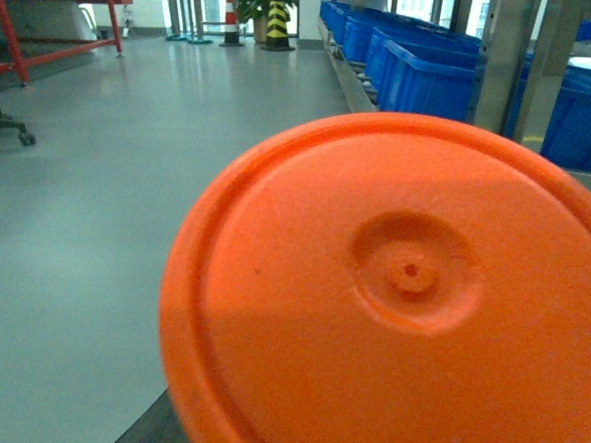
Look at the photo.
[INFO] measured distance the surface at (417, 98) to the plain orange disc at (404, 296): 80.9 cm.
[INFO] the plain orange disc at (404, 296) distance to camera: 7.2 cm.
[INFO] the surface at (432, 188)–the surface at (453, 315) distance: 2.5 cm.
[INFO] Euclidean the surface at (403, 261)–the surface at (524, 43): 72.9 cm.
